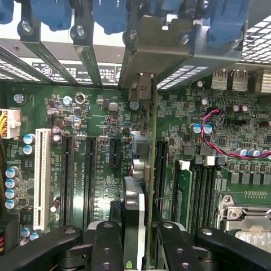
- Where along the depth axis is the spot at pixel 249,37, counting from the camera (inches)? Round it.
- 5 inches.
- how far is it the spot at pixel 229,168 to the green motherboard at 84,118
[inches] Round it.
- 6 inches.
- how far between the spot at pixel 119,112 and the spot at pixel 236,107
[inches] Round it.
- 4 inches.
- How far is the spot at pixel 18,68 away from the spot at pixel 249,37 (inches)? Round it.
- 5 inches.
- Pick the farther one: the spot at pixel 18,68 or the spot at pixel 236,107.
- The spot at pixel 236,107.
